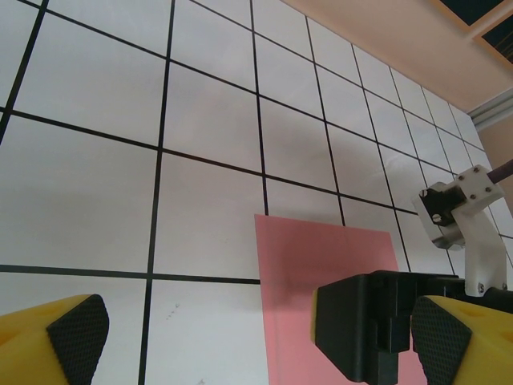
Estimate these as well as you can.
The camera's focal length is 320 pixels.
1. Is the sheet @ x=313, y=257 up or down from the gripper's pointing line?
Move the gripper down.
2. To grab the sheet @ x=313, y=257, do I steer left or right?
Hmm, right.
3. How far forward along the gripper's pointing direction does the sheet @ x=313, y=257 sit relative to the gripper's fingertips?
7 inches forward.
